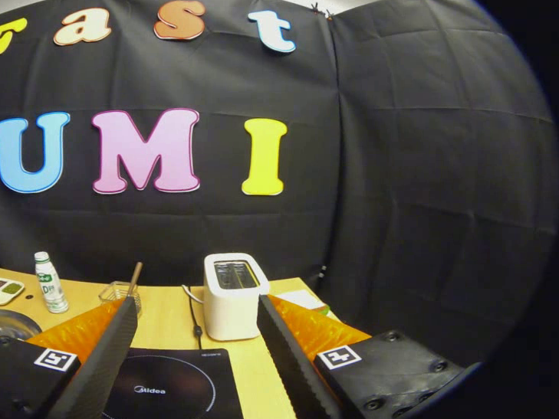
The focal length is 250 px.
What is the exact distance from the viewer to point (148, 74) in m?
0.670

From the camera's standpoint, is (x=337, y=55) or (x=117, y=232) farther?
(x=337, y=55)

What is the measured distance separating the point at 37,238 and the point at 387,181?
1.391 meters

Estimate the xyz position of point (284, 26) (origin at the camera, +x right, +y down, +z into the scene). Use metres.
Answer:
(0.119, -0.974, 0.896)

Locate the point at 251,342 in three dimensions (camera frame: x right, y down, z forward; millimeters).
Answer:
(-37, 342, 489)

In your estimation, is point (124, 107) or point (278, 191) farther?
point (278, 191)

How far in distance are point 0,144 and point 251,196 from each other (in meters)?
0.999

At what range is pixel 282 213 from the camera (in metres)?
0.998

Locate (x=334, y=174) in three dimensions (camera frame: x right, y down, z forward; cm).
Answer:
(25.6, -17.1, 109.6)

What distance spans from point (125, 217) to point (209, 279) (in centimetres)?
46.6

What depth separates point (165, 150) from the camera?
0.753 metres

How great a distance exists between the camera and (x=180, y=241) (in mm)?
833

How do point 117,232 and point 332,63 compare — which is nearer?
point 117,232

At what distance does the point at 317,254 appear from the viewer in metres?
1.132

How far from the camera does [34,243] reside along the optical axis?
1.857 ft

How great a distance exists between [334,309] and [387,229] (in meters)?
0.486

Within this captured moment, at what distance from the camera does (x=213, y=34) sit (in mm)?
753

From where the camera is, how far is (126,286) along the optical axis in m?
0.529

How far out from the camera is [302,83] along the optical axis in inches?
37.60

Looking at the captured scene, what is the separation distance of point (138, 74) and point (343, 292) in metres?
1.329

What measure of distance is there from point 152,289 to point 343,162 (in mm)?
964
